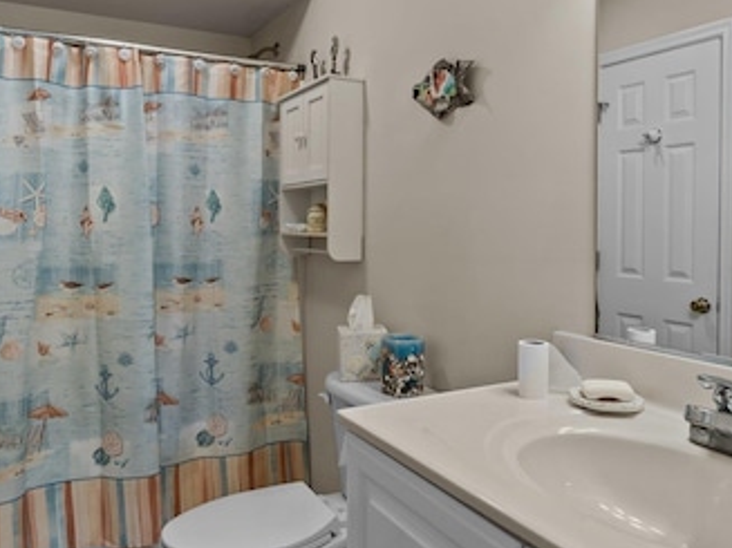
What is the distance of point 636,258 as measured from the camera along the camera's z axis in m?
1.28

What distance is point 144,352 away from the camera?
7.64ft

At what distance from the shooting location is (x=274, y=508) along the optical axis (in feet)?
5.90

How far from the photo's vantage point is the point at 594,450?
1.12 m

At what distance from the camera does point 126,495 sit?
238 centimetres

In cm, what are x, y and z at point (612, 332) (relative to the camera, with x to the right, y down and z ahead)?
(54, 12, 135)

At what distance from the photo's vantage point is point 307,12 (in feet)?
8.37

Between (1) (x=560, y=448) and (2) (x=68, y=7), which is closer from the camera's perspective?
(1) (x=560, y=448)

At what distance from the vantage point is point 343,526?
1.74 metres

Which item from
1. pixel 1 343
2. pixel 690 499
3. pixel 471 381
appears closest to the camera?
pixel 690 499

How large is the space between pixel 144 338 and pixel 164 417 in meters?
0.36

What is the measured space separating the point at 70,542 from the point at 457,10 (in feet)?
7.51

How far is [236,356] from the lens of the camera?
8.41 feet

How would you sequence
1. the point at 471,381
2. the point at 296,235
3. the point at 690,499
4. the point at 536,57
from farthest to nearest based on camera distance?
1. the point at 296,235
2. the point at 471,381
3. the point at 536,57
4. the point at 690,499

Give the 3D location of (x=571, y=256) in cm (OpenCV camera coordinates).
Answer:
(48, -5, 142)

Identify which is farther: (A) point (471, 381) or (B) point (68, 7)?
(B) point (68, 7)

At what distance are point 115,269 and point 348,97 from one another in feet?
3.59

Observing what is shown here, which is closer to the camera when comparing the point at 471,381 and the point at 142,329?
the point at 471,381

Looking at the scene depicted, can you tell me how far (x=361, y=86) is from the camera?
2.15m

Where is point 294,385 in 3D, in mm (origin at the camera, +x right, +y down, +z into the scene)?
(-313, 473, 2679)

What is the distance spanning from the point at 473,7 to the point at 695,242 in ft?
2.91

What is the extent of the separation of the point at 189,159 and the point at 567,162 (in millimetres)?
1594

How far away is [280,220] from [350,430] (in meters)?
1.49
